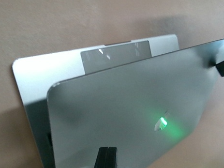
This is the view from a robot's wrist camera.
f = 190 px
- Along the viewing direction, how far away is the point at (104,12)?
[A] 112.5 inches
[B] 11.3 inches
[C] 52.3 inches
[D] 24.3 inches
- [B] 11.3 inches
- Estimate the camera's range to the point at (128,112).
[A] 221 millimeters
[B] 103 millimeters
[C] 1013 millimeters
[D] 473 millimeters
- [A] 221 millimeters
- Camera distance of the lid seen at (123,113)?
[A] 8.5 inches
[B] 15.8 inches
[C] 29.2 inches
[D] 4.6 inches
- [A] 8.5 inches
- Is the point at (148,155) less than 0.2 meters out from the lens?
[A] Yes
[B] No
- [B] No
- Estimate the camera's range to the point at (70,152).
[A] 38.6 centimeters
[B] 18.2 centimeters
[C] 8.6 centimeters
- [B] 18.2 centimeters
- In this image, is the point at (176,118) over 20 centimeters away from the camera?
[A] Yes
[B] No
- [A] Yes
